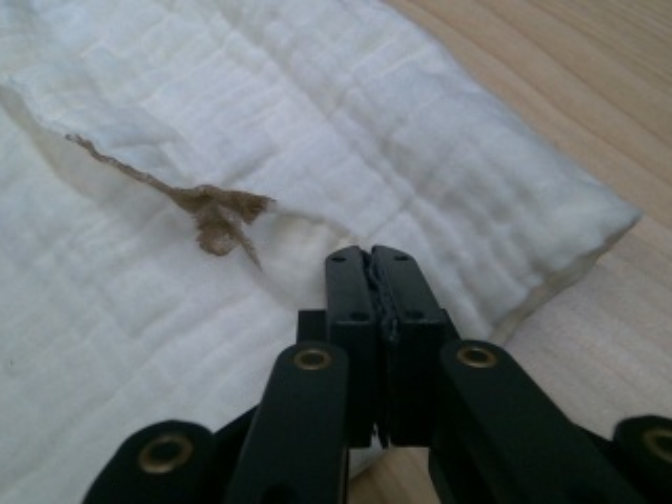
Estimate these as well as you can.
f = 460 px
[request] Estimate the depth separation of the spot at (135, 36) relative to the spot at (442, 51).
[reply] Approximately 3.3 cm.
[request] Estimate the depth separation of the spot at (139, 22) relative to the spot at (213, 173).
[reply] Approximately 4.1 cm.
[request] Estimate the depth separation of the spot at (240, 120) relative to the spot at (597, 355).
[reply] Approximately 2.1 cm.
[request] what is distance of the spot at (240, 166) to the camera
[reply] Looks like 11.9 cm.
